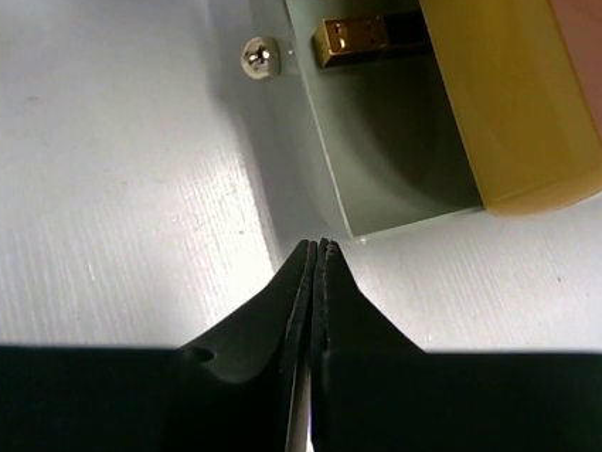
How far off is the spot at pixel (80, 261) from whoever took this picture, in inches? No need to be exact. 12
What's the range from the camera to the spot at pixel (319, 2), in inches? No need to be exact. 13
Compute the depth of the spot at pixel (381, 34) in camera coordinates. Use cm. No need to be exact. 32
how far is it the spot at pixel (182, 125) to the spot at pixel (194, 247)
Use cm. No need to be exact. 7
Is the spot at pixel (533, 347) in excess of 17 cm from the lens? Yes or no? Yes
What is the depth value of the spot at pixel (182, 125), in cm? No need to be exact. 33
